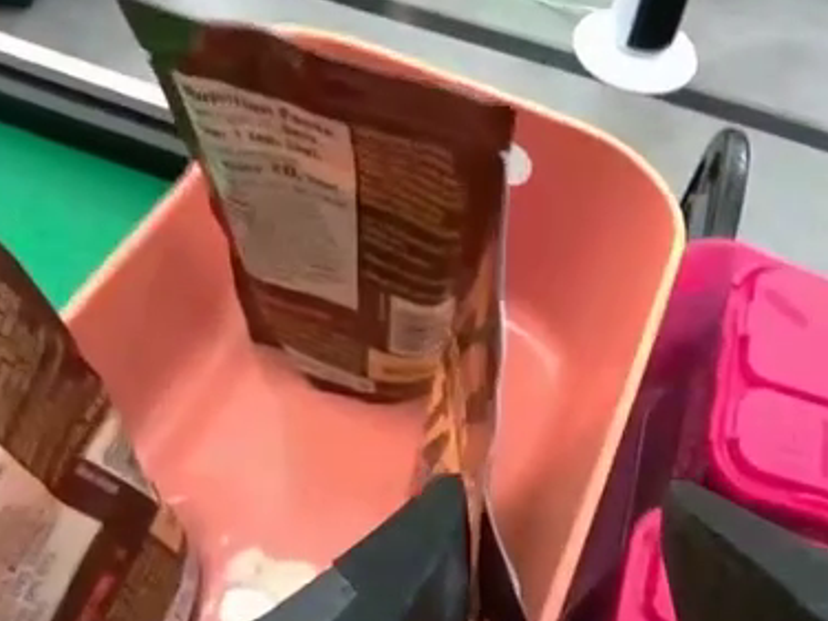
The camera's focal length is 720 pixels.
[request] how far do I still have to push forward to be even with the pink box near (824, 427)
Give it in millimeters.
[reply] Close to 49 millimeters.
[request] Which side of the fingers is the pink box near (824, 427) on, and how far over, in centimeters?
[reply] About 6 centimeters to the right, I think.
